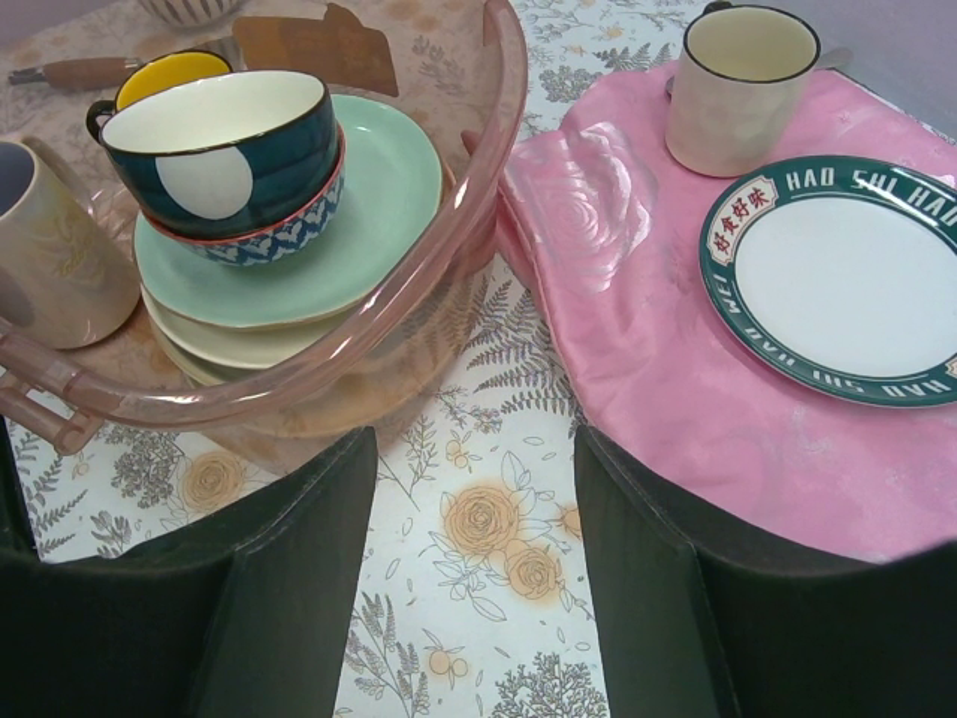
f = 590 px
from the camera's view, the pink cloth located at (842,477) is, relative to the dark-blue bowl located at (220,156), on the right.
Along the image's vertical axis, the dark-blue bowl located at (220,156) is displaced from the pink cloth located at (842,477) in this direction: up.
